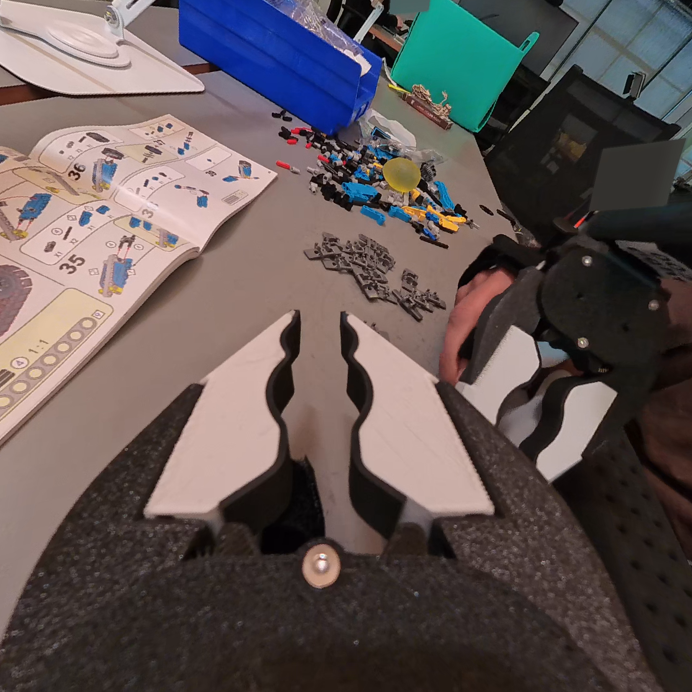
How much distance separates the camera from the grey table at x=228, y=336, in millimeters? 210 mm
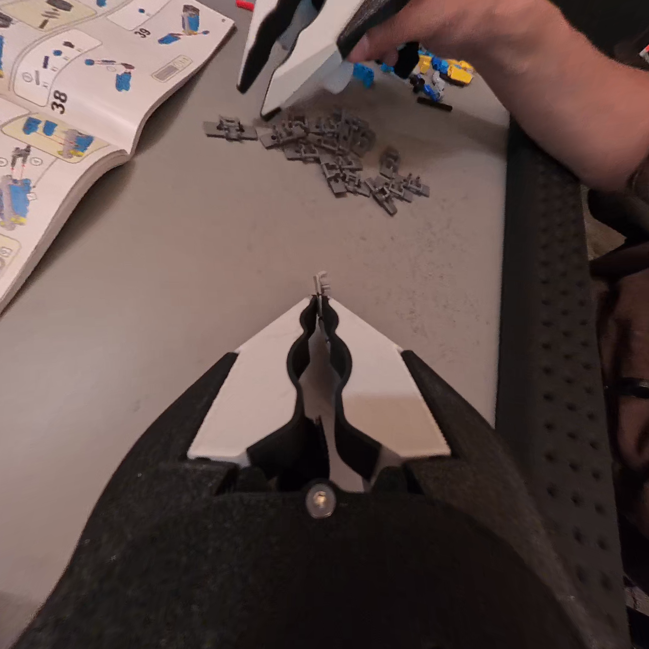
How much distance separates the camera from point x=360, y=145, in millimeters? 252 mm
